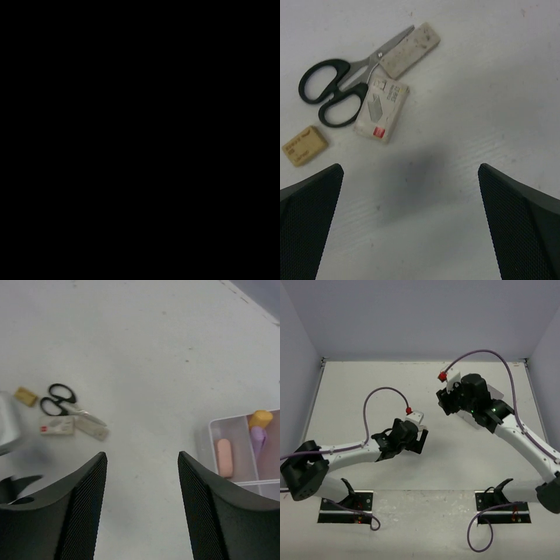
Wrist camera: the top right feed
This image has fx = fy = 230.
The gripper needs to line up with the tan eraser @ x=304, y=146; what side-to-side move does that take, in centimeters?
8.9 centimeters left.
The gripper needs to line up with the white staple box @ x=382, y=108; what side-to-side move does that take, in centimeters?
2.2 centimeters left.
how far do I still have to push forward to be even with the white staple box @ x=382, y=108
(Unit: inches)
2.6 inches.
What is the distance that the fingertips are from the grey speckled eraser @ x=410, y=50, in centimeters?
11.3 centimeters.
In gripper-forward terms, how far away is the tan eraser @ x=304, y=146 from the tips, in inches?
1.8 inches.
